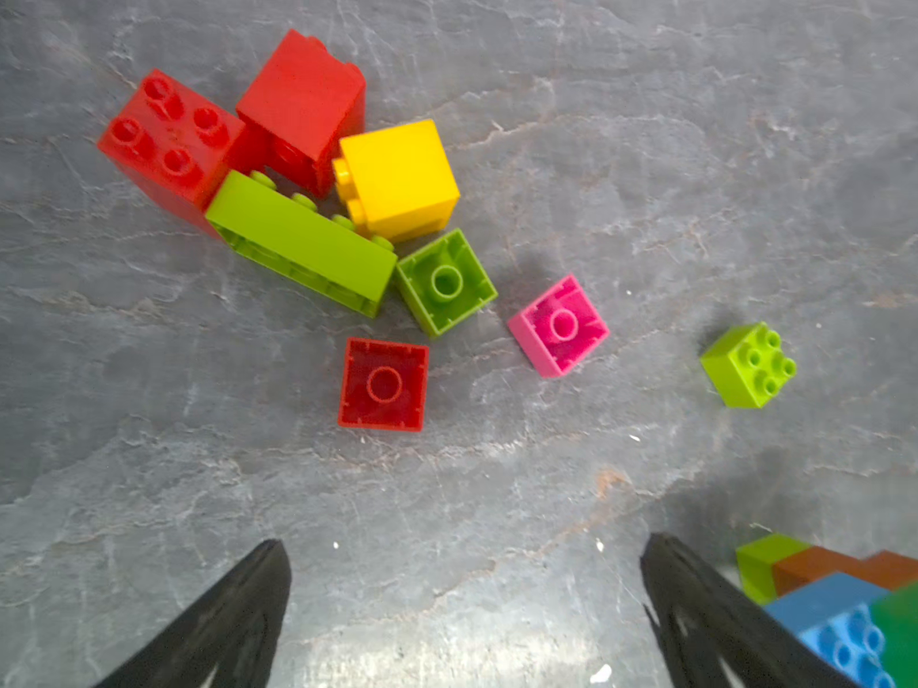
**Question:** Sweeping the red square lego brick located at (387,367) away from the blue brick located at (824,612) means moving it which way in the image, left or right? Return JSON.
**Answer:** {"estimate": "left"}

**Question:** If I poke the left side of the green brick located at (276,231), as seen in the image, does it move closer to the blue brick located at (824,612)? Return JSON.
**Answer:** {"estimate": "yes"}

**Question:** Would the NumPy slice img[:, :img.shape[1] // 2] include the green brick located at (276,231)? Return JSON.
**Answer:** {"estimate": "yes"}

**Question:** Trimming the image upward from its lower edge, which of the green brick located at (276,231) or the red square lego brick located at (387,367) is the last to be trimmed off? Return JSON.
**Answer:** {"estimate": "the green brick"}

